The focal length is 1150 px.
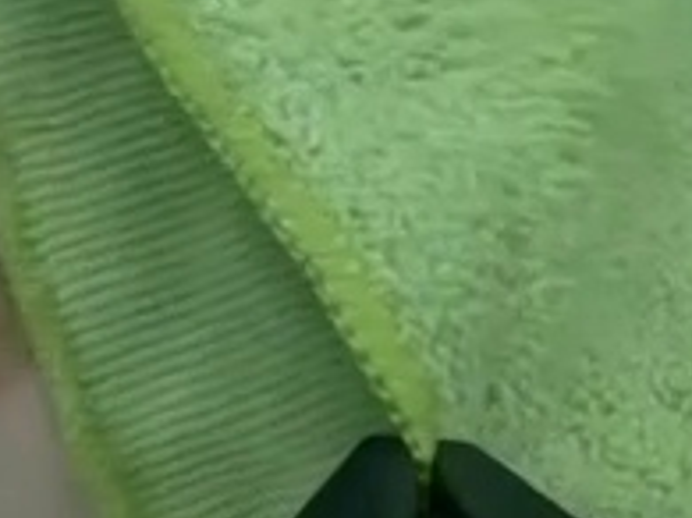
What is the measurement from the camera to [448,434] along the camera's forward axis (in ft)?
0.43

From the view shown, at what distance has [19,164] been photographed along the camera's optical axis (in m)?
0.13

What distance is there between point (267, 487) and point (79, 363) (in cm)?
2.6

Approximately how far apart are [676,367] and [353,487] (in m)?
0.07

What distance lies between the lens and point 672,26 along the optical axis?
0.505 feet

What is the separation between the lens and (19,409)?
0.440 ft

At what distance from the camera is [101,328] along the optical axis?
0.13m

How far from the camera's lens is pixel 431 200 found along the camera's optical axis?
135mm

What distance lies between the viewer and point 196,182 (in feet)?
0.44

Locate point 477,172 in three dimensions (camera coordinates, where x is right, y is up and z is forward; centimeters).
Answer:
(1.5, 1.0, 13.8)

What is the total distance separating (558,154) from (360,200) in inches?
1.12

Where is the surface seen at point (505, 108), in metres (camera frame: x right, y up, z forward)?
(0.019, 0.018, 0.141)

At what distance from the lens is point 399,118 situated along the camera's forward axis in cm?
13.6

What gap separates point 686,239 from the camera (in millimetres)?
153

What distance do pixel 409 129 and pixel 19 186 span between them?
46mm

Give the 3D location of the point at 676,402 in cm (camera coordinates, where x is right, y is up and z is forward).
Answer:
(4.3, -1.9, 14.9)
